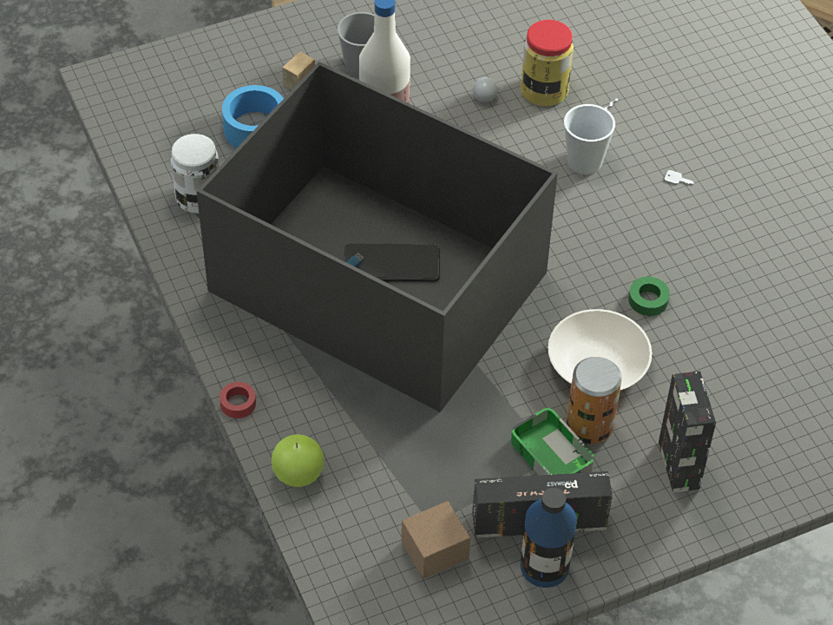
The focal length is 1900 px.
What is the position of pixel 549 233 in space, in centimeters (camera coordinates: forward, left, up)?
(273.1, -19.2, 11.4)

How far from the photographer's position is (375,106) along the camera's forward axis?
275.2 cm

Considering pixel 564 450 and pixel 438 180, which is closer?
pixel 564 450

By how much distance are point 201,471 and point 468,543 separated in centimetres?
113.6

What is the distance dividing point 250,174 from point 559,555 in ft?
2.368

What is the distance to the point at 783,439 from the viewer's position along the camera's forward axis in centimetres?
263.2

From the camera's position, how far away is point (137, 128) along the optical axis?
297.7cm

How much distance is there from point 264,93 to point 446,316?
0.654 metres

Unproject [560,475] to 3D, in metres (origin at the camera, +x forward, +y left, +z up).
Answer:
(2.488, -0.188, -0.213)

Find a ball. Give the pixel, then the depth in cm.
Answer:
(485, 89), 299.3 cm

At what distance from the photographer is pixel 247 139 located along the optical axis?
2.665 meters

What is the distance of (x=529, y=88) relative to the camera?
2.995 meters

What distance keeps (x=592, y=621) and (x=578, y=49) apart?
999 millimetres

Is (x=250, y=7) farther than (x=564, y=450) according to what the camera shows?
Yes

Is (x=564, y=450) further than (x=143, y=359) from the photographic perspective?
No

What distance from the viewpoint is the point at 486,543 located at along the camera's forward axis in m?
2.521

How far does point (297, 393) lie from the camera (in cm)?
266.7

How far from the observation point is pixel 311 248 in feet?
8.346
